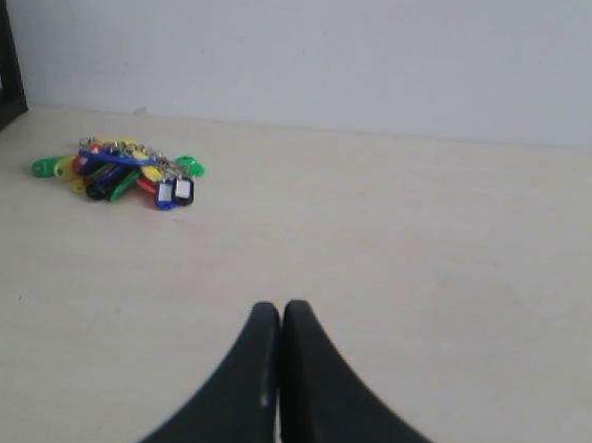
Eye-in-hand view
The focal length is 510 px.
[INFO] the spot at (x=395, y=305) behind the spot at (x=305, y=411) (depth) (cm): 33.3
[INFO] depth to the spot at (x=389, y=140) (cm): 66.2
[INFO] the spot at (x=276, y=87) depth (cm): 65.0
